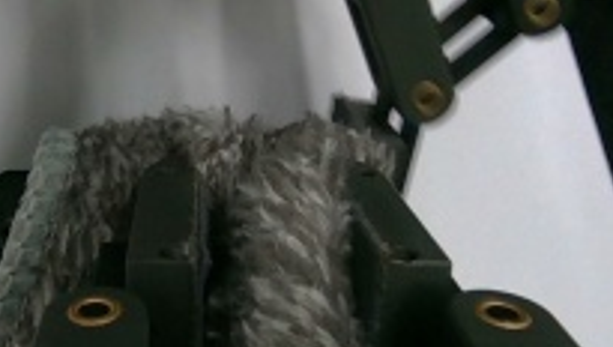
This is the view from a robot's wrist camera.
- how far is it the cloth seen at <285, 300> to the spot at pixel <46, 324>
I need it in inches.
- It's about 1.1 in.
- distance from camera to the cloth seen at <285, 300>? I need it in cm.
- I'd estimate 7.7 cm.
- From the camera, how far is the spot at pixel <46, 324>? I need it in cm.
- Somewhere near 6.3 cm.
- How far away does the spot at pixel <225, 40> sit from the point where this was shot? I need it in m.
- The spot at pixel <225, 40> sits about 0.165 m away.
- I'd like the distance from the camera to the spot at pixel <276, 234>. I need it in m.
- Close to 0.082 m.
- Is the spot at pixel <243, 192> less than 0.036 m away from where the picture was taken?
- no
